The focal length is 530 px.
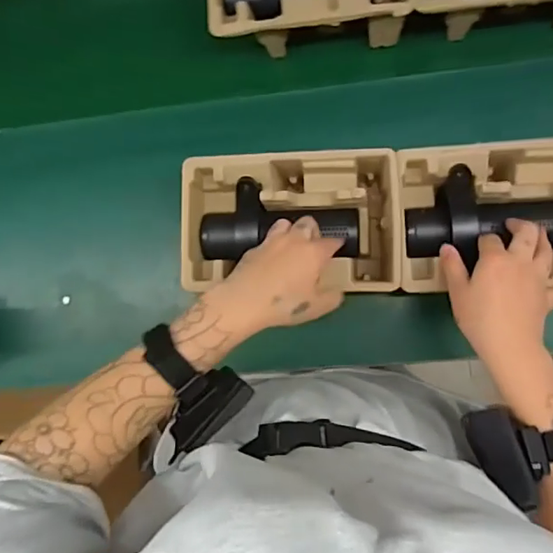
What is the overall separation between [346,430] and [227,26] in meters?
0.44

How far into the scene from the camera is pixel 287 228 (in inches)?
19.46

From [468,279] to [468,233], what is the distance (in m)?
0.07

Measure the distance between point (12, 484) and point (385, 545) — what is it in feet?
0.75

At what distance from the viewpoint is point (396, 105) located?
847 millimetres

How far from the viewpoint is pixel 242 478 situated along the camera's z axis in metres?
0.28

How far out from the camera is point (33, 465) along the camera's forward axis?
0.35 m

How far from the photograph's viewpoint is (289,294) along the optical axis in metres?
0.44

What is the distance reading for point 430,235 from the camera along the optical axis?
547 millimetres

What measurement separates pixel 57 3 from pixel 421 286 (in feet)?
2.21

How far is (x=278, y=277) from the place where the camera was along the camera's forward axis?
43.6 centimetres

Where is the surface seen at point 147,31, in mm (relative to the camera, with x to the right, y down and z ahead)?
(-210, -402, 833)

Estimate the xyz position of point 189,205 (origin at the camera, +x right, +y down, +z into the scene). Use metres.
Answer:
(-0.095, -0.079, 0.565)

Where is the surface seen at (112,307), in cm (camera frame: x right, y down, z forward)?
(-20.7, 3.6, 66.5)

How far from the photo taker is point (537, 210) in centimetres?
57.3

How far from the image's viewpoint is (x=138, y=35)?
32.58 inches

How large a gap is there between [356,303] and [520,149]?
0.26 metres
